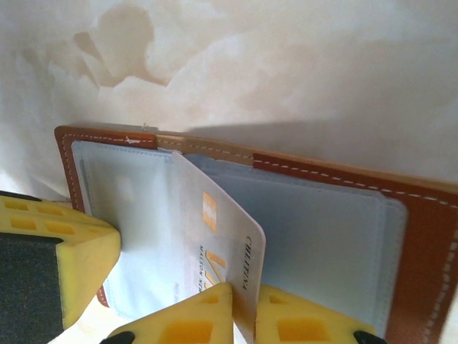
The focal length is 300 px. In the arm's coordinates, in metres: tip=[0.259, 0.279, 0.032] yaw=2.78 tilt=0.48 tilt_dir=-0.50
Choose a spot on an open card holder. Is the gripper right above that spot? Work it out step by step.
Open card holder: pixel (427, 229)
Where the gripper would land: (267, 267)
Error right in the image ~ 0.045 m
Error up in the image ~ 0.025 m
Image right, in the arm's axes = (cos(yaw), sin(yaw)) = (cos(2.78), sin(2.78)) = (-0.935, 0.354)
Image up, in the arm's axes = (-sin(yaw), cos(yaw)) = (-0.354, -0.935)
Move = error right * image right + error up * image up = 0.045 * (-0.935, 0.354) + 0.025 * (-0.354, -0.935) = (-0.051, -0.007) m
Goal = tip + move = (0.259, 0.279) + (-0.051, -0.007) = (0.208, 0.272) m
Distance to move = sqrt((-0.051)**2 + (-0.007)**2) = 0.051 m
Lined up (within 0.02 m)? 0.051 >= 0.02, so no
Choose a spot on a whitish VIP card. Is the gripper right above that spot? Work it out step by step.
Whitish VIP card: pixel (217, 229)
Where the gripper would land: (267, 267)
Error right in the image ~ -0.012 m
Error up in the image ~ 0.020 m
Image right, in the arm's axes = (cos(yaw), sin(yaw)) = (cos(2.78), sin(2.78)) = (-0.935, 0.354)
Image up, in the arm's axes = (-sin(yaw), cos(yaw)) = (-0.354, -0.935)
Move = error right * image right + error up * image up = -0.012 * (-0.935, 0.354) + 0.020 * (-0.354, -0.935) = (0.004, -0.023) m
Goal = tip + move = (0.259, 0.279) + (0.004, -0.023) = (0.263, 0.256) m
Distance to move = sqrt(0.004**2 + (-0.023)**2) = 0.023 m
Lined up (within 0.02 m)? 0.023 >= 0.02, so no
